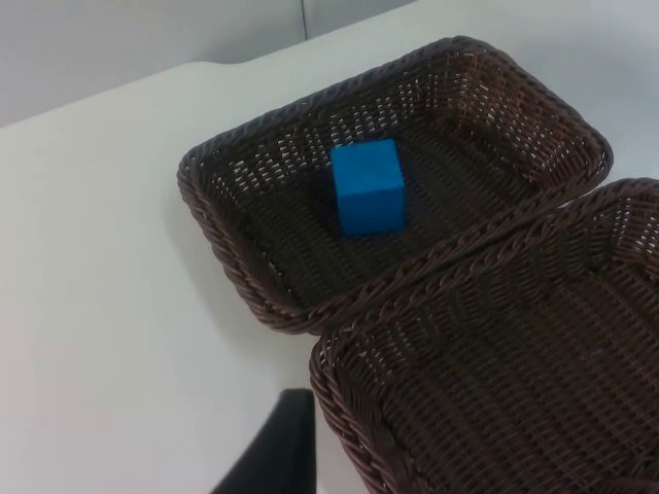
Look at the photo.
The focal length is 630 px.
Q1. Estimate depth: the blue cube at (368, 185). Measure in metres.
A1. Estimated at 0.461 m.

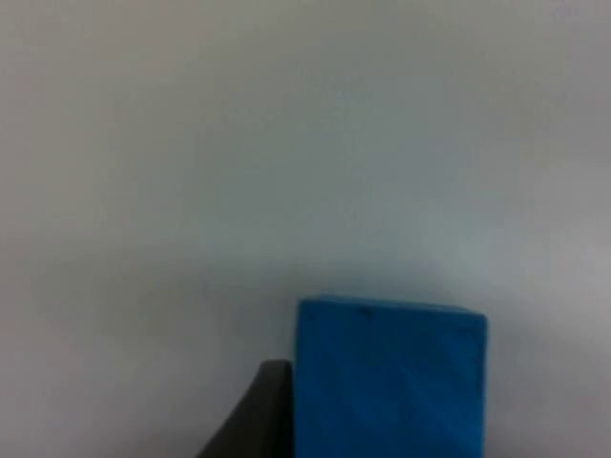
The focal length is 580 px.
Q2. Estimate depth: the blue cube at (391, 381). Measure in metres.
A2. Estimated at 0.129 m.

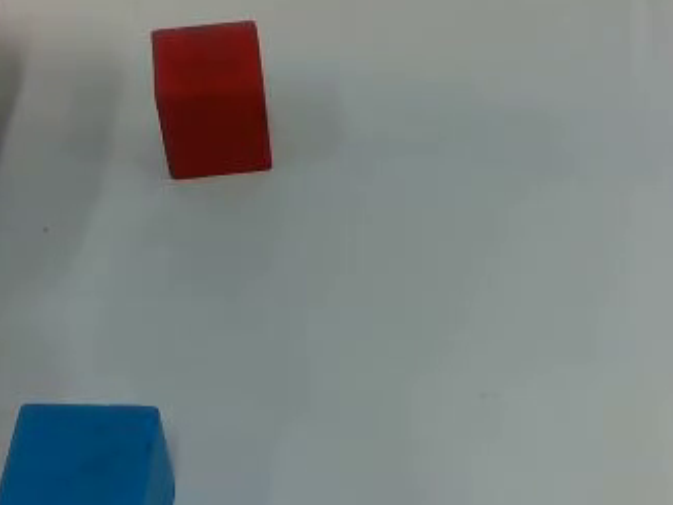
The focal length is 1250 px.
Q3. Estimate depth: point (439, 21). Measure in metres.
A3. Estimated at 0.673 m.

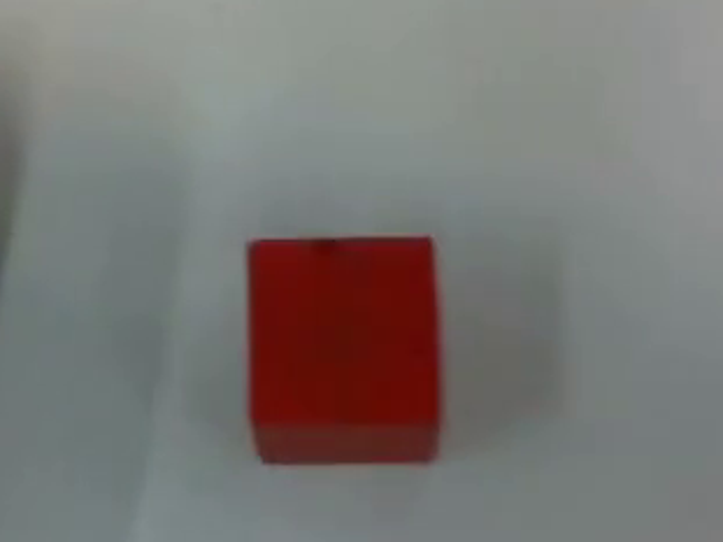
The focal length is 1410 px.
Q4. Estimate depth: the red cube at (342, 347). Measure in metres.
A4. Estimated at 0.355 m.

